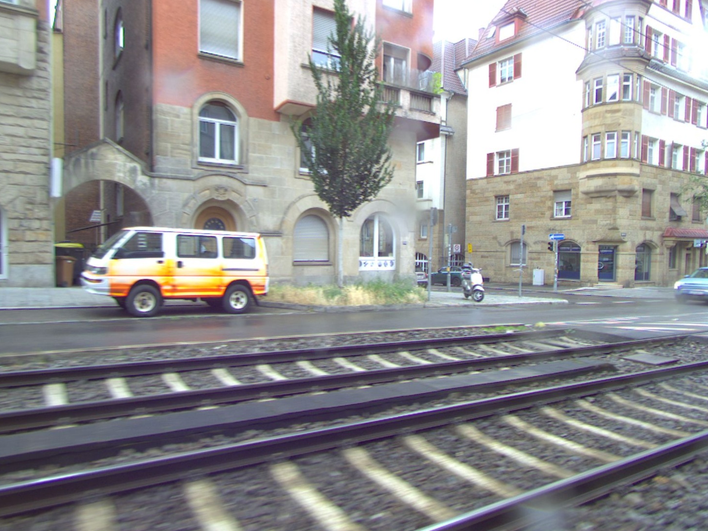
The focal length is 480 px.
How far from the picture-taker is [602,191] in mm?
30930

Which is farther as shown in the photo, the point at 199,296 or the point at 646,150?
the point at 646,150

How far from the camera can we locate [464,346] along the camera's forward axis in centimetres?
893

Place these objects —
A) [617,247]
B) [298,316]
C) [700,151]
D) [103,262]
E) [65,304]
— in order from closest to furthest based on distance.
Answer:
[103,262] → [65,304] → [298,316] → [617,247] → [700,151]

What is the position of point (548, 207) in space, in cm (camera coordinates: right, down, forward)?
(1306, -380, 3392)

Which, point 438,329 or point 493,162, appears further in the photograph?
point 493,162

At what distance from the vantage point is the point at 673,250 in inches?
1402

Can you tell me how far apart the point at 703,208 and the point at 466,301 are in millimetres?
22879

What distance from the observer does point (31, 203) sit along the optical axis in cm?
1271

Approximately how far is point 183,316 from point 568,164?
29278mm

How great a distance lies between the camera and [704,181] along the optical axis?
37799 mm

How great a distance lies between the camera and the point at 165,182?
1489 centimetres

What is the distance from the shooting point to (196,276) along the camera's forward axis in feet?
36.0

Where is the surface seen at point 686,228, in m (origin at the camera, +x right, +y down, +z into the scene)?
(22.69, -2.43, 35.26)

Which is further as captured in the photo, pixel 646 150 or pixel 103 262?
pixel 646 150

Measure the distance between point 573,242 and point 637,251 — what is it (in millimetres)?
5236

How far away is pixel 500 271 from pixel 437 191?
9214 mm

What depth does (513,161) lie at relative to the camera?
35988 millimetres

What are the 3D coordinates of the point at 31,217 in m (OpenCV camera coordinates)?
(-9.02, -1.28, 12.73)

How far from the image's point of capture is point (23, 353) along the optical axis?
41.4ft

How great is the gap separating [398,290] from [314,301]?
126 inches

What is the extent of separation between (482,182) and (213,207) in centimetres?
2666

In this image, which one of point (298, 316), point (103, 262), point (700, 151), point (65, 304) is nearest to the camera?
point (103, 262)
